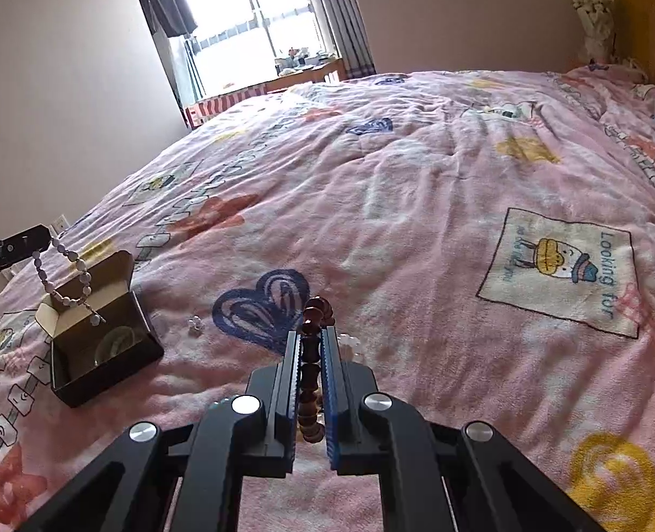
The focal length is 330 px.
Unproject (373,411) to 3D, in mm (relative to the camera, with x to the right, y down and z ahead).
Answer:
(12, 36, 77)

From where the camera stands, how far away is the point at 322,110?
0.943 metres

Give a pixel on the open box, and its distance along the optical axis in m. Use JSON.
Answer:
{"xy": [104, 331], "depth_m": 0.372}

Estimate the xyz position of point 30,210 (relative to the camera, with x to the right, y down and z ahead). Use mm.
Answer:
(-1476, -269, 1139)

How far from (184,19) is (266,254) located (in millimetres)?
2695

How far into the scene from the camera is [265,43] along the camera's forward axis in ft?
7.789

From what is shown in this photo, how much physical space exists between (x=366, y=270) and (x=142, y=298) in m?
0.315

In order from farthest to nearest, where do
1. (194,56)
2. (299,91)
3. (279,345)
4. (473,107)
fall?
(194,56) > (299,91) > (473,107) > (279,345)

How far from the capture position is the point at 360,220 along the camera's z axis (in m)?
0.444

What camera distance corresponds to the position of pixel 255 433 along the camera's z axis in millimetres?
74

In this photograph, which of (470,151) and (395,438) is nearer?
(395,438)

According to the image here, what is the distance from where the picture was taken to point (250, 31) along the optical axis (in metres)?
2.318

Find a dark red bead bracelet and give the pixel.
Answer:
(311, 369)

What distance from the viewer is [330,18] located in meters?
1.938

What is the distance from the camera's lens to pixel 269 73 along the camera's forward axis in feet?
7.699

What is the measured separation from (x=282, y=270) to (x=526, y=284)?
279mm

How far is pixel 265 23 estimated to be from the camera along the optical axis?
7.340ft

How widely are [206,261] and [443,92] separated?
2.827 ft

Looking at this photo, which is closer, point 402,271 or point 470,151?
point 402,271
